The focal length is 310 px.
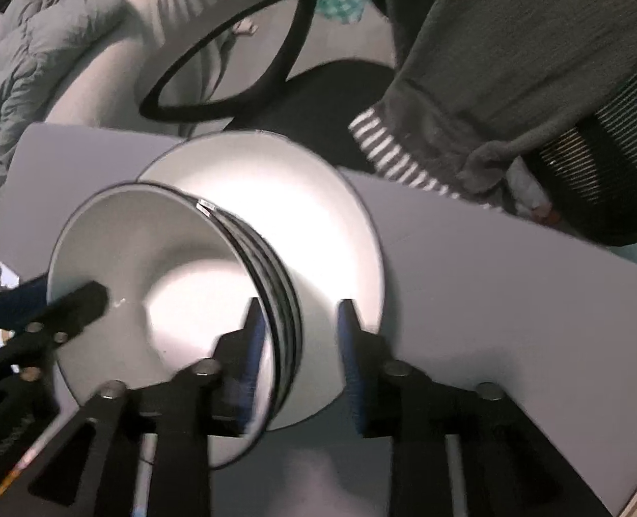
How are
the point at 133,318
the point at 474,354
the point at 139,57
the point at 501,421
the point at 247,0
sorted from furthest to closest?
the point at 139,57 > the point at 247,0 > the point at 474,354 > the point at 133,318 > the point at 501,421

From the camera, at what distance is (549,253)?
0.671 ft

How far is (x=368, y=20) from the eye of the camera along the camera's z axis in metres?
0.904

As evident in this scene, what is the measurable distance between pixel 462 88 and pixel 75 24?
855mm

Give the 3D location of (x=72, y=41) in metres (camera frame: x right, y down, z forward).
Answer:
(-0.610, -0.524, 0.451)

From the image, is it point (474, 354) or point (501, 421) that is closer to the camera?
point (501, 421)

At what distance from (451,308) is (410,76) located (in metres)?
0.346

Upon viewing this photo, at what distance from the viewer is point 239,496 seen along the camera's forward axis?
22.2cm

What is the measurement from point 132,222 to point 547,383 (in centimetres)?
31.7

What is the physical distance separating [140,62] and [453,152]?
2.595 feet

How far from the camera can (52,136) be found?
9.92 inches

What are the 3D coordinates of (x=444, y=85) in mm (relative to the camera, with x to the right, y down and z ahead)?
(174, -228, 352)

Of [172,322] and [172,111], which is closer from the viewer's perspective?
[172,322]

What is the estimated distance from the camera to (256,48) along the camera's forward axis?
37.00 inches

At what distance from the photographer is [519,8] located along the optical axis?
7.37 inches

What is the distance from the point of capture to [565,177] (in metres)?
0.283

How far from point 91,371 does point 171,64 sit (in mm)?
361

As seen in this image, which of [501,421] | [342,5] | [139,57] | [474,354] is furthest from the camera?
[342,5]

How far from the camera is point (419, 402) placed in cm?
6.7

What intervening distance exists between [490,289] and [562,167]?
0.730 feet

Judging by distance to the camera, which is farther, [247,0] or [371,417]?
[247,0]

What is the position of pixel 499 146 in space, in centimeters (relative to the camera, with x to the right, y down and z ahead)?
(23.4, -13.6, 33.4)

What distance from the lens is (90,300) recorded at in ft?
0.383
